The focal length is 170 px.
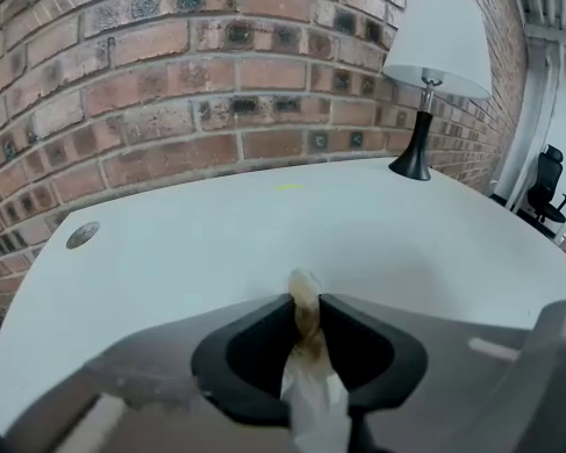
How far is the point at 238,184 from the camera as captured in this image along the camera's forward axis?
272 millimetres

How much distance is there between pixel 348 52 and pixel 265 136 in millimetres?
231

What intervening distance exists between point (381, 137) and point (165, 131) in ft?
1.516

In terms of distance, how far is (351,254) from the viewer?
0.155 m

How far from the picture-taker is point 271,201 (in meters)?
0.231

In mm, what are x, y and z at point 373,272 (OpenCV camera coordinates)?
(77, 41, 139)

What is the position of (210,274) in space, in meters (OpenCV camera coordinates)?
(-0.061, 0.041, 0.144)

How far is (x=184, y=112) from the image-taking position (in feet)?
0.712

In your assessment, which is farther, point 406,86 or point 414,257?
point 406,86

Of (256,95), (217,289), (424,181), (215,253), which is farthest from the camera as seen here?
(424,181)

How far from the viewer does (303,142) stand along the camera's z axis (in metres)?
0.314

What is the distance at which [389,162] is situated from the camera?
1.219ft

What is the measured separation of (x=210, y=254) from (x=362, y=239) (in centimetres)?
14.9

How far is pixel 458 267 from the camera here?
0.419 ft

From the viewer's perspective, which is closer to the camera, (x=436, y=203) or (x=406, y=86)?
(x=436, y=203)

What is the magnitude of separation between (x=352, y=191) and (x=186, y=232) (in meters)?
0.232

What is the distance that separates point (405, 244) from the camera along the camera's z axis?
0.161 meters

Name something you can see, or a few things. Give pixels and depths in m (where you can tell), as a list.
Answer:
- brick wall [214, 56]: 0.181 m
- crumpled tissue [313, 400]
- white table [271, 242]: 0.173 m
- white-shaded lamp [435, 54]
